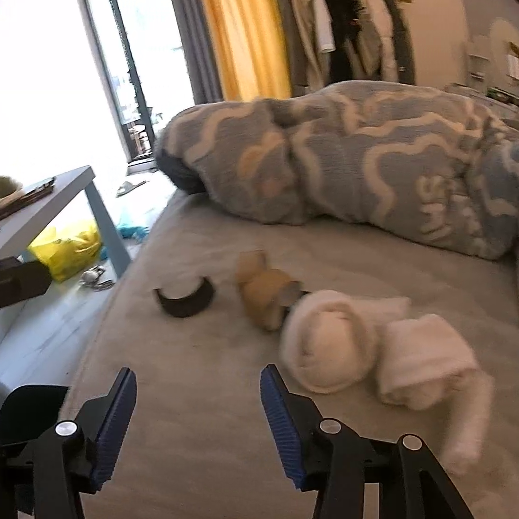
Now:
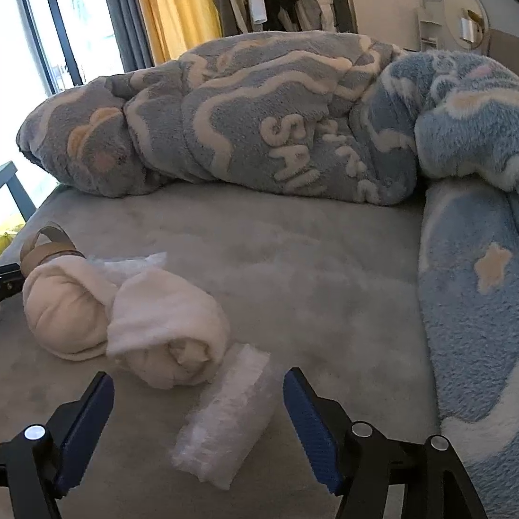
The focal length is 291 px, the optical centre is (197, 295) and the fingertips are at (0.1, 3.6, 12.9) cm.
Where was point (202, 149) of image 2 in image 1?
[369, 194]
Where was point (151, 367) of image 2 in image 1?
[433, 391]
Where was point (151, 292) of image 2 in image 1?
[439, 333]
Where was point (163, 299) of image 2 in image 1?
[449, 340]
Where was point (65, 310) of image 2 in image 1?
[344, 344]
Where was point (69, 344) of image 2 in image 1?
[335, 376]
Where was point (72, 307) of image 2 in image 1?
[348, 342]
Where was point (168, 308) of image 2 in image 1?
[454, 347]
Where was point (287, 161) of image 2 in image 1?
[432, 217]
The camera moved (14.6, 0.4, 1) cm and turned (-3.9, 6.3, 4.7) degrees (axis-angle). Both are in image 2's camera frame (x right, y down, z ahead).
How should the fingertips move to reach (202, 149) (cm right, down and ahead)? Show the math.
Same point in image 1: (369, 194)
Lens distortion: too large to triangulate
Estimated depth ≈ 26.8 cm
Right of the camera ≈ 0.5 cm
Down from the camera ≈ -14.8 cm
From the fingertips = (right, down, depth) - fingertips = (0.5, -14.8, 26.8) - (0.1, 3.6, 12.9) = (0.4, -18.4, 13.9) cm
Would the fingertips close on that exact spot? no
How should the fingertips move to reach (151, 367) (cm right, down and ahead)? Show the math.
Same point in image 1: (433, 391)
Lens distortion: too large to triangulate
Estimated depth ≈ 12.8 cm
Right of the camera = (x - centre x) × depth / focal length = (151 - 197) × 12.8 / 291 = -2.0 cm
Down from the camera = (y - centre y) × depth / focal length = (367 - 295) × 12.8 / 291 = 3.2 cm
From the fingertips = (right, down, depth) - fingertips = (-2.0, 3.2, 12.8) - (0.1, 3.6, 12.9) = (-2.1, -0.4, -0.1) cm
Would the fingertips close on that exact spot? maybe
